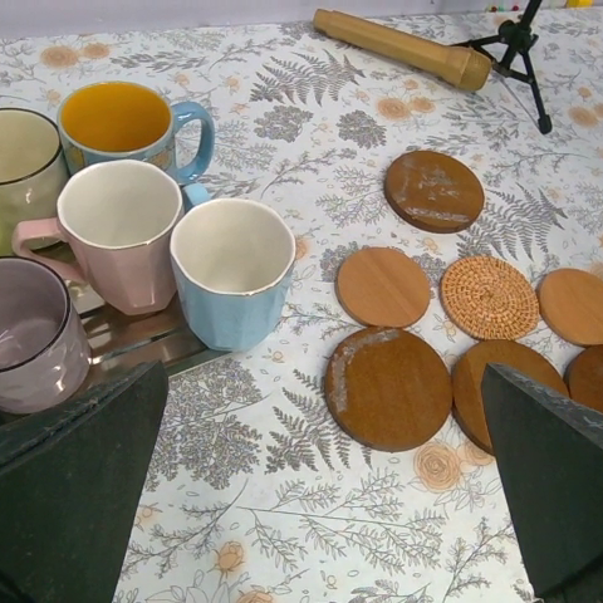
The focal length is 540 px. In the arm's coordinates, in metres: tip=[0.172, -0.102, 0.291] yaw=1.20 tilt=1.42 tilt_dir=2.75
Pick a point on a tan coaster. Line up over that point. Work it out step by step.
Tan coaster: pixel (489, 294)
Spot straight below the gripper: (264, 536)
Error right in the image ≈ 0.203 m
Error up in the image ≈ 0.224 m
Image right, in the arm's axes = (cos(yaw), sin(yaw)) = (cos(1.20), sin(1.20)) = (0.362, 0.932)
Image up, in the arm's axes = (-sin(yaw), cos(yaw)) = (-0.932, 0.362)
Move = error right · image right + error up · image up = 0.203 · (0.362, 0.932) + 0.224 · (-0.932, 0.362) = (-0.135, 0.270) m
Goal = tip + move = (0.172, -0.102) + (-0.135, 0.270) = (0.037, 0.168) m
Length of the move = √((-0.135)² + 0.270²) = 0.302 m
Lined up before moving (within 0.02 m)? 0.302 ≥ 0.02, so no
